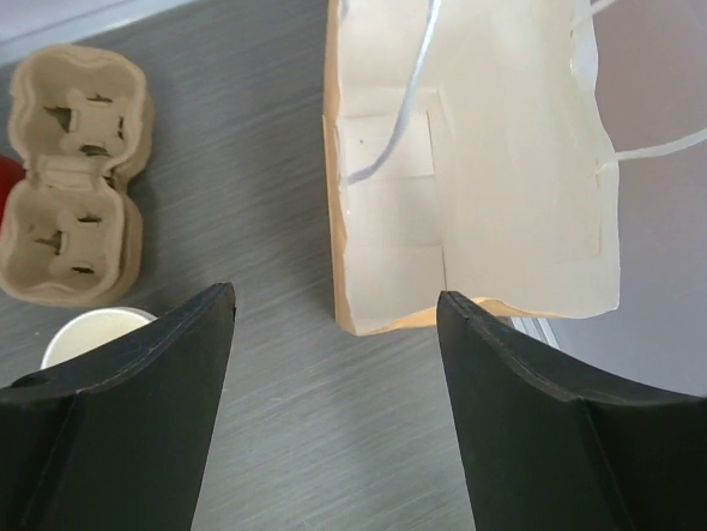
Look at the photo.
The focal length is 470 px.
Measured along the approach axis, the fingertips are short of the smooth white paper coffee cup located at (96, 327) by 8.0 cm.
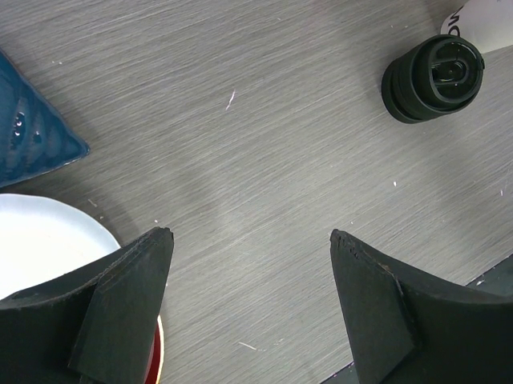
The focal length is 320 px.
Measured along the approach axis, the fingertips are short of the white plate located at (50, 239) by 8.0 cm.
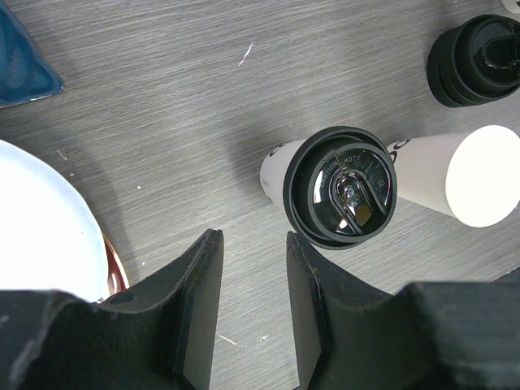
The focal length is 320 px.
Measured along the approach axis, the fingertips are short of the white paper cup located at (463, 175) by 9.5 cm.
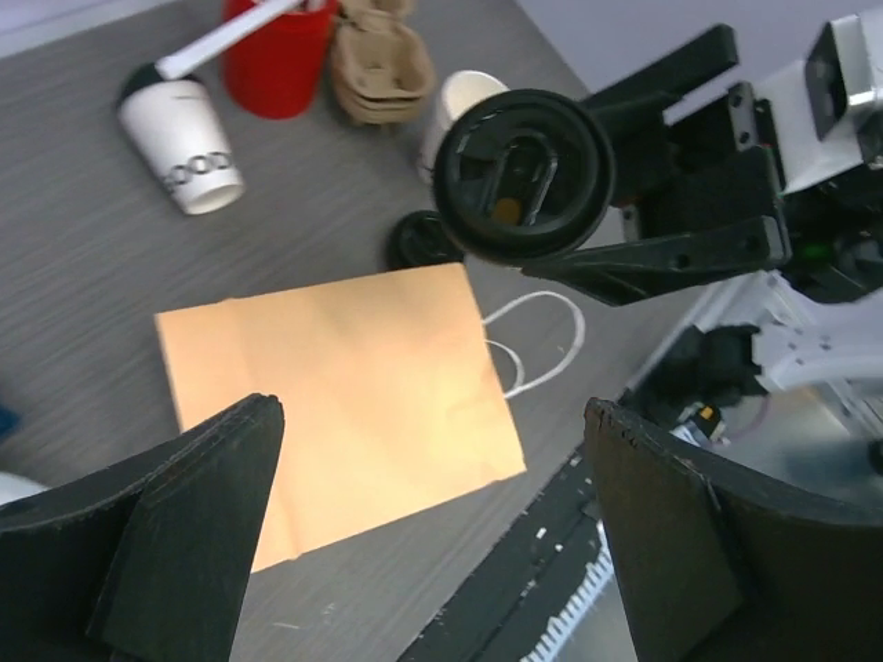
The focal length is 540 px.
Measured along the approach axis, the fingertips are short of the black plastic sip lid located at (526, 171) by 14.2 cm.
